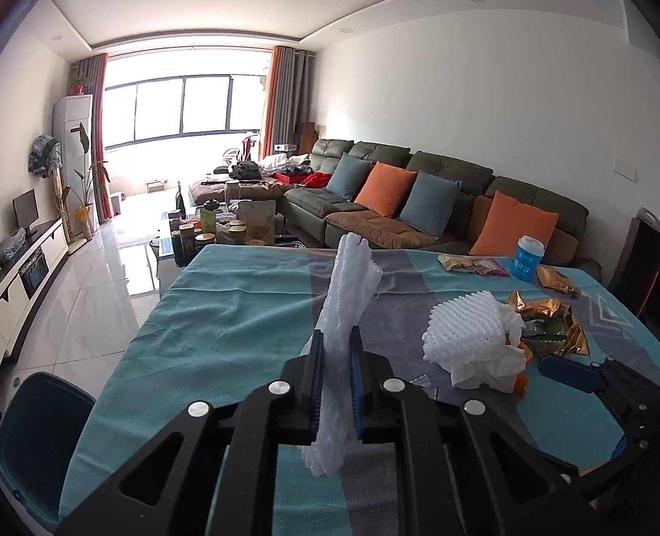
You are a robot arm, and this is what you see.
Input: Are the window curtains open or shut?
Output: The curtains are drawn open to the sides of the window.
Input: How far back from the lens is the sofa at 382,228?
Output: 1.530 m
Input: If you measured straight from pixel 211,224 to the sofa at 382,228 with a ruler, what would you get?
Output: 0.951 m
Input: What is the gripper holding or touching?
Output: It seems to be holding a long, crumpled piece of white packing material between its jaws.
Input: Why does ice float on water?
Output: Ice floats because it is less dense than liquid water.
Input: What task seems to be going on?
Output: Clearing packaging off a table
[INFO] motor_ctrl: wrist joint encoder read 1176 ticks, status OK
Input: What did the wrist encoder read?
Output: 1176 ticks
